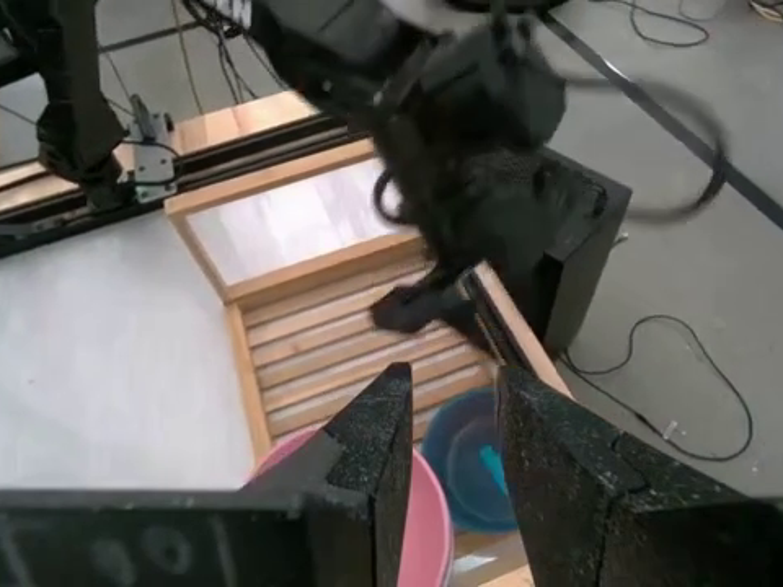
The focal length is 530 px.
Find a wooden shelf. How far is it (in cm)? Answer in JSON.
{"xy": [335, 326], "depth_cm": 58.8}
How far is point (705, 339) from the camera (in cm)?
150.1
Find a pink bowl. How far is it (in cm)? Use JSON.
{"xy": [433, 530], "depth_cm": 34.8}
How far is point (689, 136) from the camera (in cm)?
207.3
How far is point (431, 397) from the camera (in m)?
0.53
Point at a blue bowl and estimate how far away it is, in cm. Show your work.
Position in the image: (467, 465)
Edge pixels: (453, 397), (476, 532)
Span in pixels = sqrt((476 - 453)^2 + (532 - 397)^2) = 137 px
Actual span ≈ 11.5 cm
Depth = focal length * actual span / span in pixels = 530 * 11.5 / 137 = 44.5 cm
